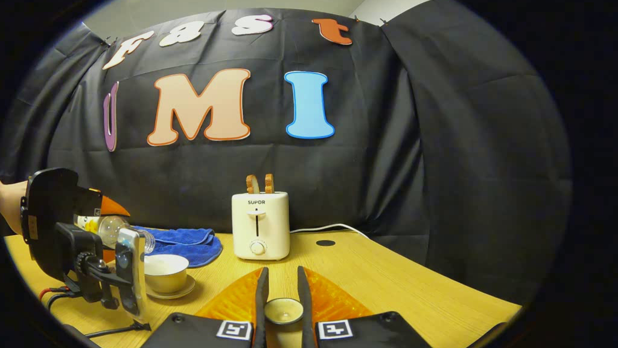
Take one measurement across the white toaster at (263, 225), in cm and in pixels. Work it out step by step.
Actual size ≈ 13.3 cm
Edge pixels: (232, 227), (289, 225)
Apparent size = √((289 − 232)² + (227 − 225)²) = 57 px
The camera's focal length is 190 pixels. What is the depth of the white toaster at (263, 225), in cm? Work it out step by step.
Depth = focal length × actual size / apparent size = 190 × 13.3 / 57 = 44.3 cm
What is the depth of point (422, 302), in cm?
17.5
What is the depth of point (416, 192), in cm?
60.2
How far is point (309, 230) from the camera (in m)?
0.69
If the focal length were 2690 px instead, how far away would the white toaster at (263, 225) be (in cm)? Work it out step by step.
Depth = focal length × actual size / apparent size = 2690 × 13.3 / 57 = 627.7 cm
